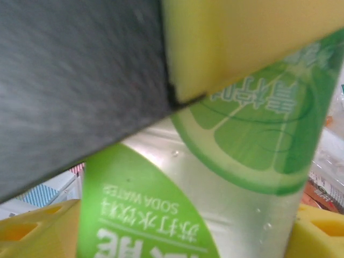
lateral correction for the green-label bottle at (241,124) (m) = right: 0.017
